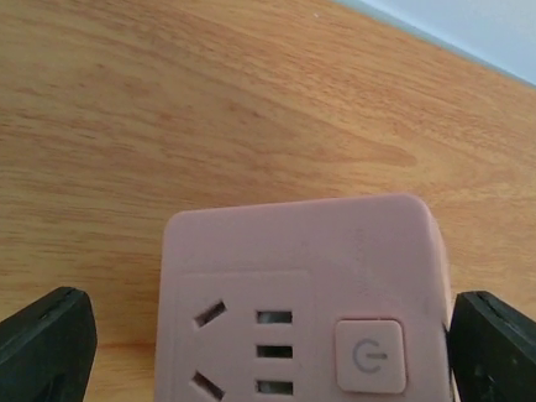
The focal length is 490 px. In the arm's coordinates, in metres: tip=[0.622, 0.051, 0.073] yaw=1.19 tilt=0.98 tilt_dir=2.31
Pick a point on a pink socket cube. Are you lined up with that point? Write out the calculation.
Pink socket cube: pixel (304, 248)
Going straight down, the gripper lands at: (272, 316)
Gap right in the picture ~ -0.003 m
Gap up in the picture ~ 0.011 m
Picture right, in the arm's axes = (cos(yaw), sin(yaw)) = (cos(1.19), sin(1.19)) = (0.372, 0.928)
Picture up, in the arm's axes = (-sin(yaw), cos(yaw)) = (-0.928, 0.372)
Move = gap right * picture right + gap up * picture up = -0.003 * (0.372, 0.928) + 0.011 * (-0.928, 0.372) = (-0.011, 0.001) m
Goal = tip + move = (0.622, 0.051) + (-0.011, 0.001) = (0.611, 0.052) m
Distance to move = sqrt((-0.011)**2 + 0.001**2) = 0.011 m
Lined up (within 0.02 m)? 0.011 < 0.02, so yes
